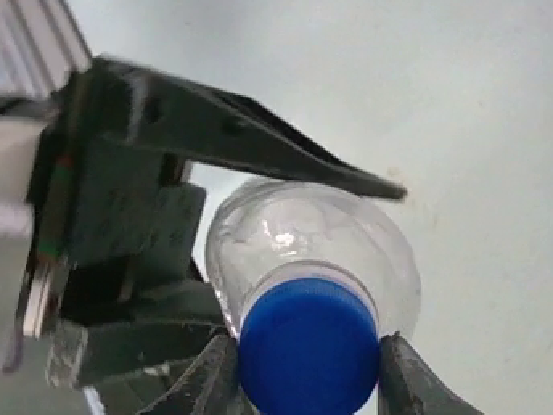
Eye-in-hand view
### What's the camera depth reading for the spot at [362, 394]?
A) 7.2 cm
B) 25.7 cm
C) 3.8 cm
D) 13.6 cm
D)

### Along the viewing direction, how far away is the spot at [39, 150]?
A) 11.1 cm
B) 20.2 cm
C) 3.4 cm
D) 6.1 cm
B)

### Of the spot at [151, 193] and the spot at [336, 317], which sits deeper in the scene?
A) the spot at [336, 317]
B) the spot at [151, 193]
B)

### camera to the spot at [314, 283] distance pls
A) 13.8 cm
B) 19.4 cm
A)

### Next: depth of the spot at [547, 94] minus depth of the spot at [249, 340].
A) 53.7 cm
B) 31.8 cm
B)

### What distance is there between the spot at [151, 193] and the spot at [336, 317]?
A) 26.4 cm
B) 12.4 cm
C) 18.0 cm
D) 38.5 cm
B)

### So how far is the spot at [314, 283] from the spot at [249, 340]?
1.7 cm

